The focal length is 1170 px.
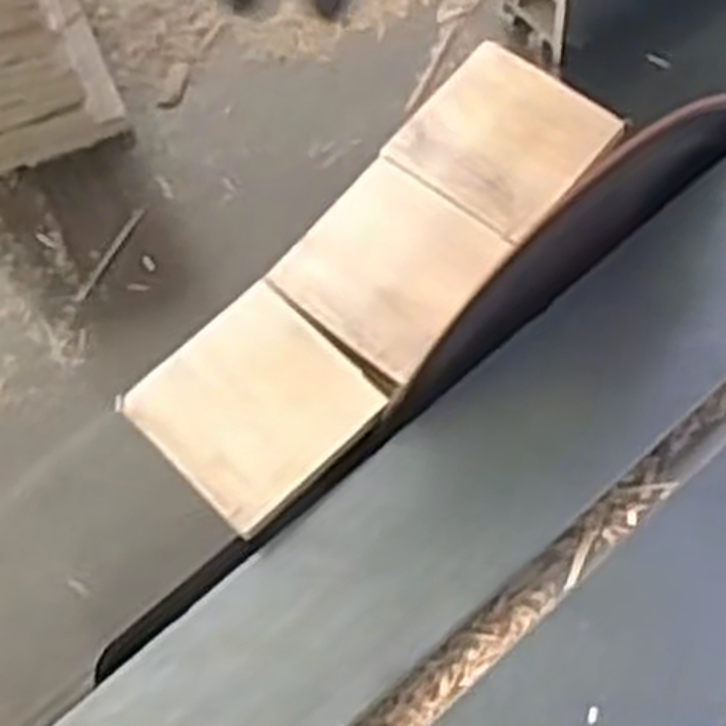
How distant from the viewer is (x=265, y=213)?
1.971 ft

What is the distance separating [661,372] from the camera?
1.768 feet

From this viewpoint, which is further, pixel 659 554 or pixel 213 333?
pixel 213 333

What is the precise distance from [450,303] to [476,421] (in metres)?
0.057

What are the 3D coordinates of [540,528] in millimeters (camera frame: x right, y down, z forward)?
(82, 76, 530)

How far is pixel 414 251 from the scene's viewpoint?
0.563m

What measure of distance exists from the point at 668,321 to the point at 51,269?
30.4cm

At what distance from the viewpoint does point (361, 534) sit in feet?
1.752

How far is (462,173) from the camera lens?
1.899 feet

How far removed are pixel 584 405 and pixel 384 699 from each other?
16.1 cm

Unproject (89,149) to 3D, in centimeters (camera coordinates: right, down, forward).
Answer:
(-13.9, -11.0, 62.2)

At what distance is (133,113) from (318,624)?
285 mm

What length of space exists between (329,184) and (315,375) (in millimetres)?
113

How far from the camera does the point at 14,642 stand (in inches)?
20.73

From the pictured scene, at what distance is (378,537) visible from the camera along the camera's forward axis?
533 mm

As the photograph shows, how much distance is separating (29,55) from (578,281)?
10.81 inches

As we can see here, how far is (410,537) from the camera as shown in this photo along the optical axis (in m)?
0.533

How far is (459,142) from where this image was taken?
586mm

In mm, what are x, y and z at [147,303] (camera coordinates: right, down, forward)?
(-104, -29, 588)
